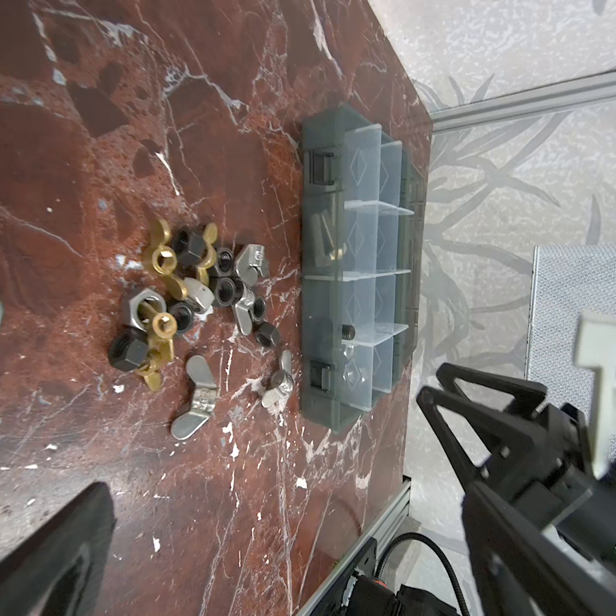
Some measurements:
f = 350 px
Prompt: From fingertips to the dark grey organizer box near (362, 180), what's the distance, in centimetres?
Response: 33.5 centimetres

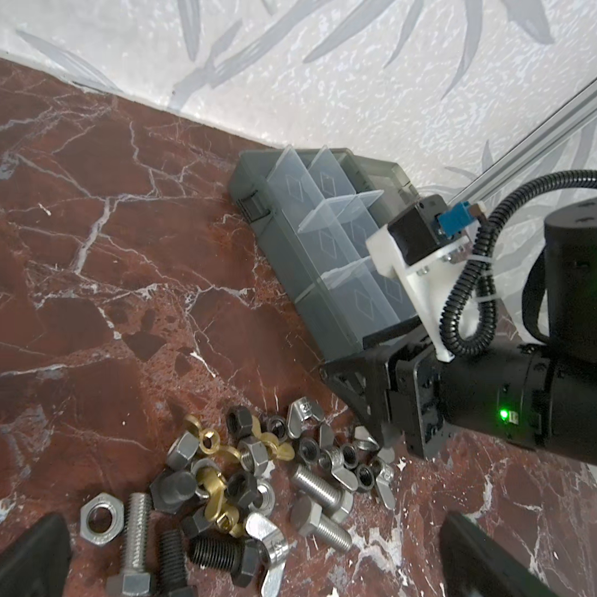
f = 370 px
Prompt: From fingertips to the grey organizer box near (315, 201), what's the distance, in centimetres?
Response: 32.3 centimetres

